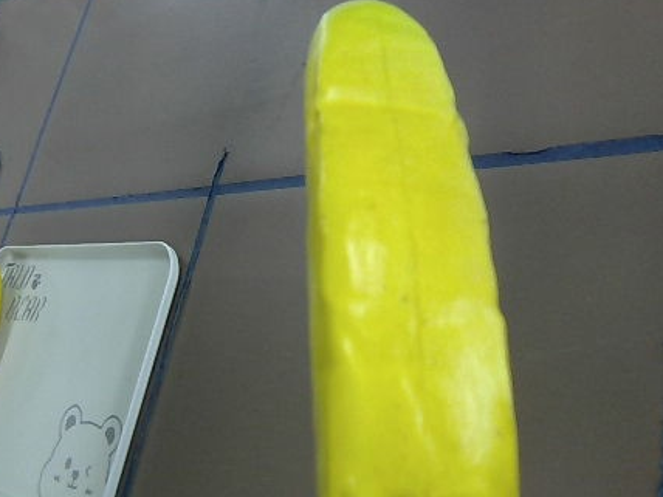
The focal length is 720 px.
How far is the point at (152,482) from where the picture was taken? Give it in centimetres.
Roughly 54.8 cm.

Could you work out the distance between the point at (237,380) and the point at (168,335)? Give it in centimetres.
Approximately 10.5 cm.

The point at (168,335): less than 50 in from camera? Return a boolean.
True

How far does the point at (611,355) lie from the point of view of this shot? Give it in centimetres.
Maybe 35.8 cm.

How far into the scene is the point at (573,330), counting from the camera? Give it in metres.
It's roughly 0.375 m from the lens.

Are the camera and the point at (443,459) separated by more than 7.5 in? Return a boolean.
False

